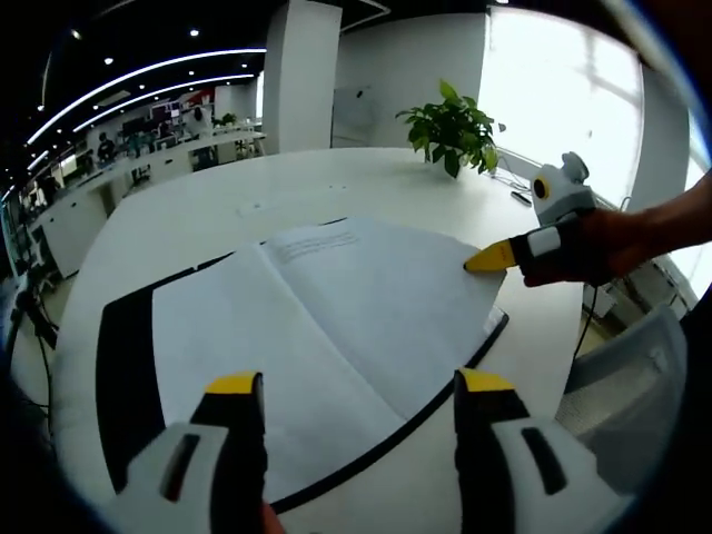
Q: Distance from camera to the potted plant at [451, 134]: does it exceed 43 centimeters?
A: Yes
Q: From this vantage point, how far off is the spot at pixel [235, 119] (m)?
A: Estimated at 3.985 meters.
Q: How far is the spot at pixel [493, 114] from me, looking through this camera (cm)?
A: Around 169.6 centimeters.
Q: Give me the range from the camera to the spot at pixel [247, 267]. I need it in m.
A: The depth is 0.283 meters.
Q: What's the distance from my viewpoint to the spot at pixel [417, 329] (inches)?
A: Approximately 8.9 inches.
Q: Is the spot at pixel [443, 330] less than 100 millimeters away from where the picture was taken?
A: No
